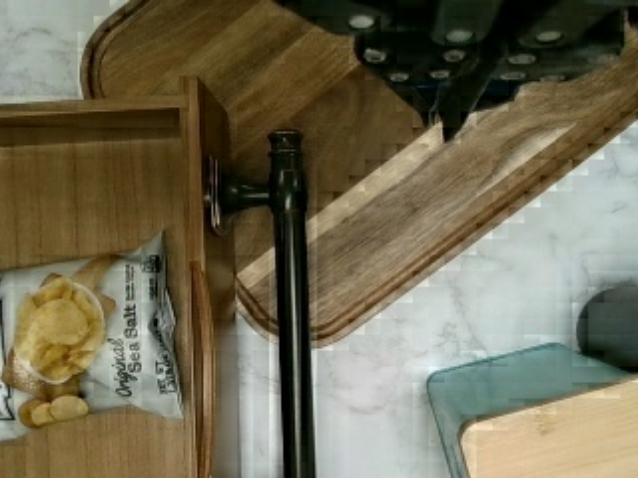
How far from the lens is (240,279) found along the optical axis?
476 millimetres

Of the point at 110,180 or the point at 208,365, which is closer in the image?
the point at 208,365

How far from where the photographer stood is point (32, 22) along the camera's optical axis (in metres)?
0.50

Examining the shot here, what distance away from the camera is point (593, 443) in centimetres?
32.7

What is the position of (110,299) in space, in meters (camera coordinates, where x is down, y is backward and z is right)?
(0.041, -0.421, -0.142)

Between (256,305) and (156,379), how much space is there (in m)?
0.09

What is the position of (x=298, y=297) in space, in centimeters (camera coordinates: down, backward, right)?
(3.9, -40.6, -1.4)

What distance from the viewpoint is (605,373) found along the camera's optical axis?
1.169 ft

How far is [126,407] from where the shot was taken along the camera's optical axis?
462mm

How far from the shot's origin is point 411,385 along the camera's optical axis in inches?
18.98

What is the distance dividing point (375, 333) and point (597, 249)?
18.2cm

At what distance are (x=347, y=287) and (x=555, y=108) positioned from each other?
0.687 ft

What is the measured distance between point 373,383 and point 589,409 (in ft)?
0.61

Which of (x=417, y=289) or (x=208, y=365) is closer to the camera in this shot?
(x=208, y=365)

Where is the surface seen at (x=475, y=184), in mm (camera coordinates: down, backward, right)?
(-42, -472, 120)

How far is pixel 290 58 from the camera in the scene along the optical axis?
479 millimetres

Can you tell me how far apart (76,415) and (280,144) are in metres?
0.24

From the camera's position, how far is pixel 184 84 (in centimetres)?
38.0

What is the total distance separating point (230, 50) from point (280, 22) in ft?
0.15

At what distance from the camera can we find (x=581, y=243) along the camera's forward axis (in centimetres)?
47.7

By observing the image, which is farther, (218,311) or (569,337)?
(569,337)
